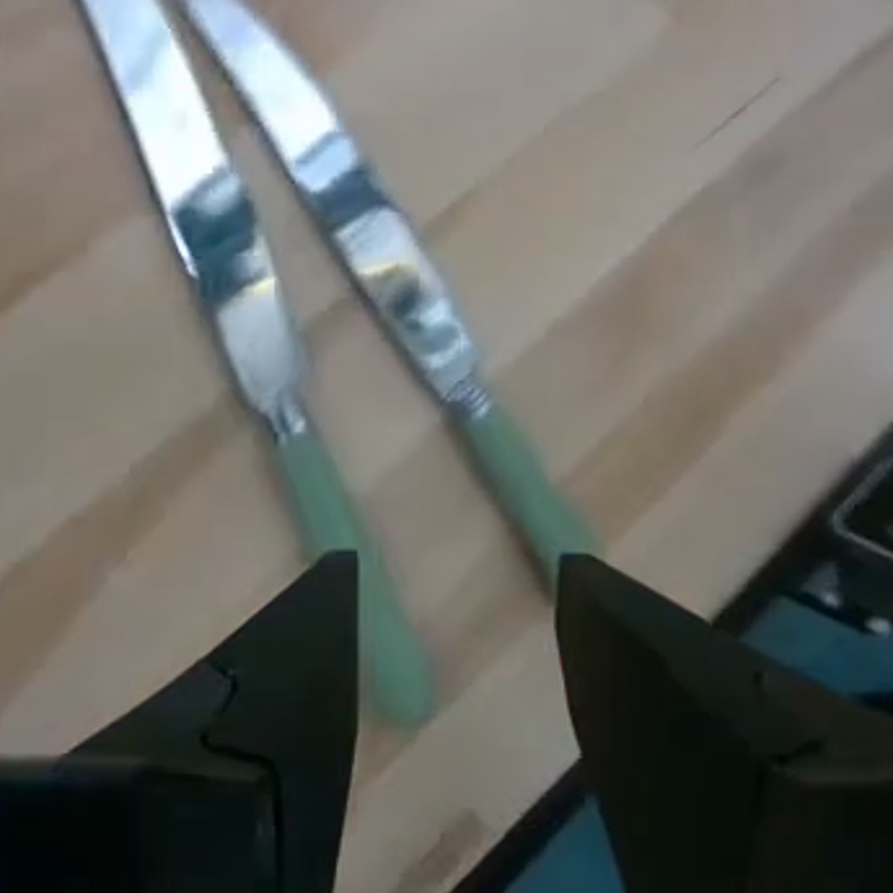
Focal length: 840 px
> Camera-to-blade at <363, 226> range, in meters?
0.197
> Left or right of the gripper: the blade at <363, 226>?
left
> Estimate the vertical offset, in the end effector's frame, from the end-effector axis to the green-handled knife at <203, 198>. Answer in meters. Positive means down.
-0.043
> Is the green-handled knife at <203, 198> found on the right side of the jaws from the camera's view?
No
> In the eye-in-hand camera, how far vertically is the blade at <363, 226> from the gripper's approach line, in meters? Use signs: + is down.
-0.035
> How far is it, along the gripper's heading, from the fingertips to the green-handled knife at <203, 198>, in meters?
0.089
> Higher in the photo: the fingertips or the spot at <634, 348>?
The spot at <634, 348>
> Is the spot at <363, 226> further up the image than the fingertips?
Yes
